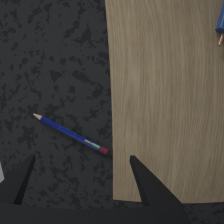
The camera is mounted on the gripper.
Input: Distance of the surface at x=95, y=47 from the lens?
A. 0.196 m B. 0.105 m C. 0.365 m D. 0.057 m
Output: A
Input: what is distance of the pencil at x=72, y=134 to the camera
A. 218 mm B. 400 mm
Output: A
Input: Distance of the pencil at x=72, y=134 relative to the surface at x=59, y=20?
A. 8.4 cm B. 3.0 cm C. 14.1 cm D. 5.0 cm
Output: C
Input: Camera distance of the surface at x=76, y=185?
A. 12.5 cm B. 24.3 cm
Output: B
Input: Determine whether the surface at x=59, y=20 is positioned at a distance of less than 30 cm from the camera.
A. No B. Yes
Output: B
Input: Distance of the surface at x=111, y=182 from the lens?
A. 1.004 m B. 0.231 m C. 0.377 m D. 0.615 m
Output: B
